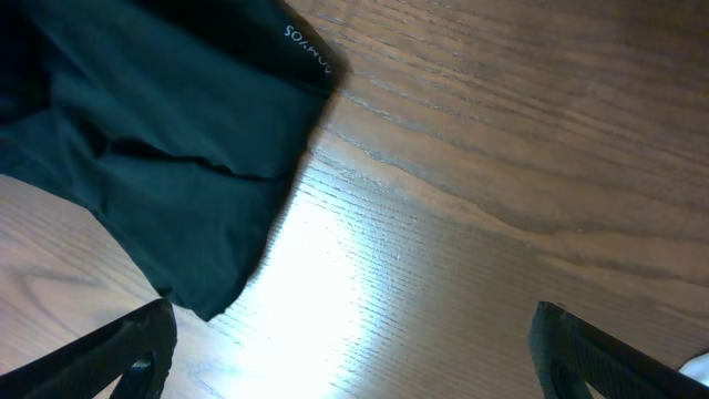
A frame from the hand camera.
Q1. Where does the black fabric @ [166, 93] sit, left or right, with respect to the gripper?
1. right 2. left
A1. 2

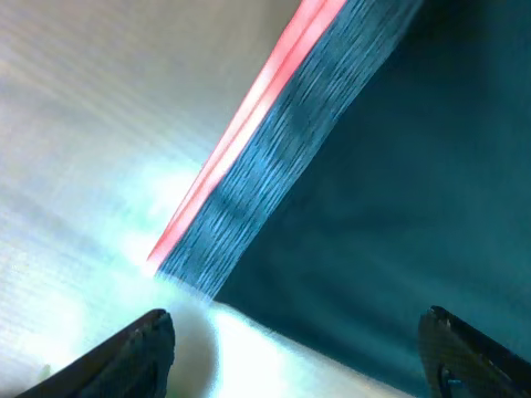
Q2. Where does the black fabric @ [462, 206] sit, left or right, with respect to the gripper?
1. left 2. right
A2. 2

